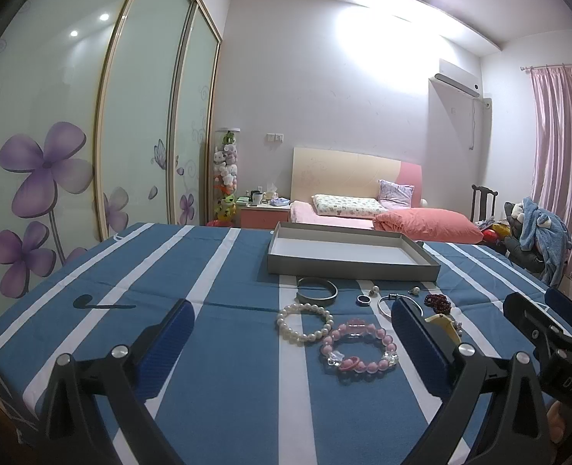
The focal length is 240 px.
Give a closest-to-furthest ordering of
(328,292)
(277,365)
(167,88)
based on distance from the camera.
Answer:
(277,365), (328,292), (167,88)

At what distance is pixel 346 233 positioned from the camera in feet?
1.902

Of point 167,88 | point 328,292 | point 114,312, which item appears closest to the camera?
point 114,312

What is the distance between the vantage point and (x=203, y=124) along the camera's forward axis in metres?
2.058

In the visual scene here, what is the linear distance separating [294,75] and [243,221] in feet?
5.321

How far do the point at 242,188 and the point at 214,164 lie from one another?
1.326ft

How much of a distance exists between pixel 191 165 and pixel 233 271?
1.806m

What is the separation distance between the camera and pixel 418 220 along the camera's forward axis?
1316 mm

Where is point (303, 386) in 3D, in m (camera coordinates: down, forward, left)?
(0.144, 0.188, -0.015)

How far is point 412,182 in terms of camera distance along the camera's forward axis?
7.711 ft

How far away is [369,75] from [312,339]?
276.5 centimetres

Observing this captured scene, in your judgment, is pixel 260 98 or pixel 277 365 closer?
pixel 277 365

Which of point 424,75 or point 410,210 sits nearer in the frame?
point 410,210

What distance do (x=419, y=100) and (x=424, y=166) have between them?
824 mm

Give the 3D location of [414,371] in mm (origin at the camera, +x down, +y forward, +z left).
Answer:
(149, 195, -137)

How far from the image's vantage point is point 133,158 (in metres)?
1.053

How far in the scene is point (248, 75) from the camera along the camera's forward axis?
208.3 centimetres

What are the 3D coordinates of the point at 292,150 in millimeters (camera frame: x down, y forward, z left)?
(-840, 2339, -64)

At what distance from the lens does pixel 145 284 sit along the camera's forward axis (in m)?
0.323

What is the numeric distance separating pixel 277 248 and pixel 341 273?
0.164m

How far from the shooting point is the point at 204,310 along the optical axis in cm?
28.6

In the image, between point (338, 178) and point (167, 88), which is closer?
point (167, 88)

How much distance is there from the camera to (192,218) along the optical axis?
2.061 m
